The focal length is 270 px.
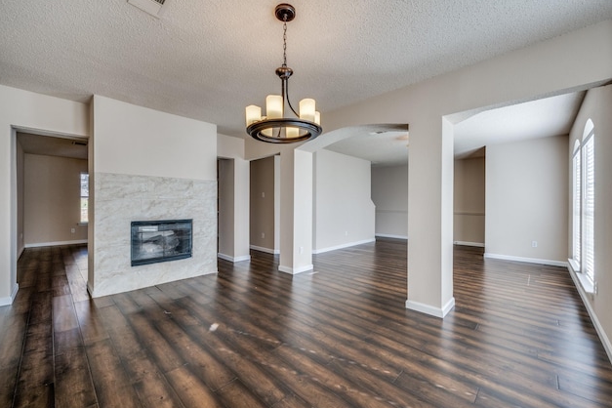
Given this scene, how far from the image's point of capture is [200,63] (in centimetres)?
285

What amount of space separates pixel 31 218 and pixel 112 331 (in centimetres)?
732

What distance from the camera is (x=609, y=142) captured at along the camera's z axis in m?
2.39

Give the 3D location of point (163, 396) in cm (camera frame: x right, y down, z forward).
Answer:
(-95, 128, 179)

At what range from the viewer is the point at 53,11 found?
2.07m

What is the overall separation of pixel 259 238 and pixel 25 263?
15.9 ft

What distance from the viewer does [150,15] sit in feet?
6.97

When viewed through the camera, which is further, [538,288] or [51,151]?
[51,151]

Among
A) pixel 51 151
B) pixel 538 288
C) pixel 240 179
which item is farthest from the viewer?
pixel 51 151

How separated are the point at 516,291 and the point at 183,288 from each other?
487 cm

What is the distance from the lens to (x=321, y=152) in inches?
281

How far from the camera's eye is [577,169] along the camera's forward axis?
4590mm

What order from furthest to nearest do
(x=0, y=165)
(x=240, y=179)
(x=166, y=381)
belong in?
(x=240, y=179) > (x=0, y=165) > (x=166, y=381)

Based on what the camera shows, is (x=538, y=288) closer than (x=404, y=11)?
No

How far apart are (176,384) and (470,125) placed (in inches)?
218

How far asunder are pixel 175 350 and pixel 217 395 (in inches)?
30.5

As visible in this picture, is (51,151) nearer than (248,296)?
No

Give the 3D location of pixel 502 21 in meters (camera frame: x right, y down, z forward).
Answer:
(1.55, -1.44, 2.18)

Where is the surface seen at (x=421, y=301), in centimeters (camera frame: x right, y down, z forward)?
(135, 114, 321)

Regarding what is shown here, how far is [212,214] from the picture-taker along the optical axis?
497 centimetres

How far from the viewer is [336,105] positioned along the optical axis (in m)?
3.97

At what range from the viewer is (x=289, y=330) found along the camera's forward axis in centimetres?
274

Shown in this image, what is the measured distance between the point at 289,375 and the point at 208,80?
3.17 meters
